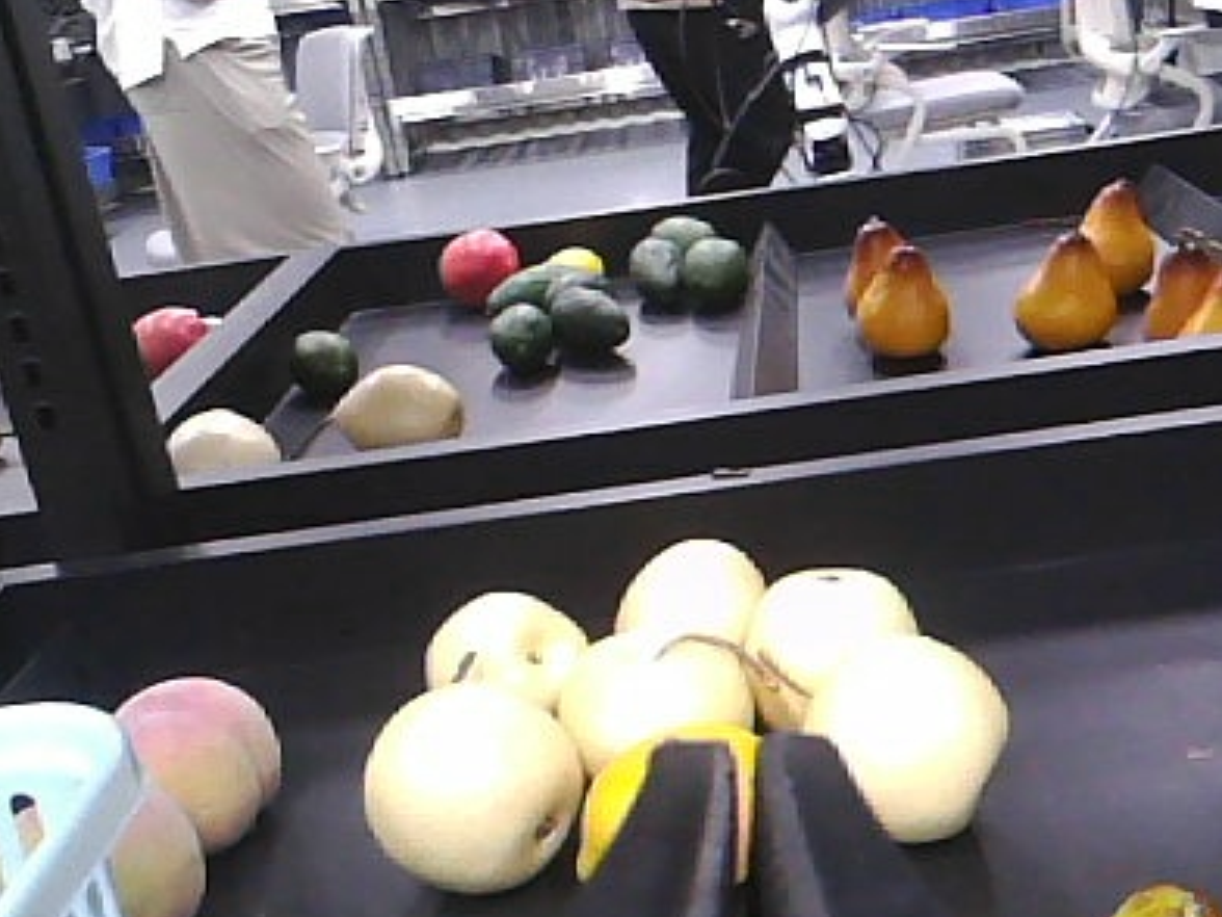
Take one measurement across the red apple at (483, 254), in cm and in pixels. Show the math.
Actual size ≈ 8.2 cm
Opposite edges: (447, 291), (504, 234)
Apparent size = sqrt((504 - 447)^2 + (291 - 234)^2) = 81 px
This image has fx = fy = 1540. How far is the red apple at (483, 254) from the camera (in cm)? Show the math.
Distance from the camera = focal length * actual size / apparent size = 1540 * 8.2 / 81 = 155.9 cm
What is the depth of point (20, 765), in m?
0.486
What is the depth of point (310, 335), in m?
1.346
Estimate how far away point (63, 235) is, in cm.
84.6
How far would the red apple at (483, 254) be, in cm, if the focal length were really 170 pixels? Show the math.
Distance from the camera = focal length * actual size / apparent size = 170 * 8.2 / 81 = 17.2 cm
